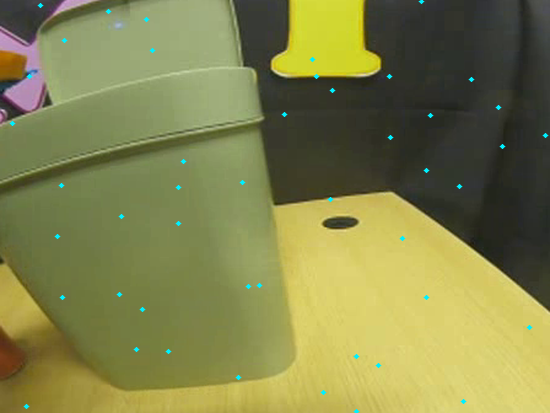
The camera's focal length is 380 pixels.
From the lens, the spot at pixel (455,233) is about 72.9 centimeters away.
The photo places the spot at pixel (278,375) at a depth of 26.0 centimeters.
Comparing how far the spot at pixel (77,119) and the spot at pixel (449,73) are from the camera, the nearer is the spot at pixel (77,119).
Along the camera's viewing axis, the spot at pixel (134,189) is 19.3 centimeters out.
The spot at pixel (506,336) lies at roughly 26.4 centimeters from the camera.
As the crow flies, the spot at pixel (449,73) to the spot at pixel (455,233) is 40.2 centimeters.
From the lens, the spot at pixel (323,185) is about 65.7 centimeters away.
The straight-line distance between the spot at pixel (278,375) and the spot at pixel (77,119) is 25.2 centimeters.
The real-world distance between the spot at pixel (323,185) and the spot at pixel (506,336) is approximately 44.1 centimeters.
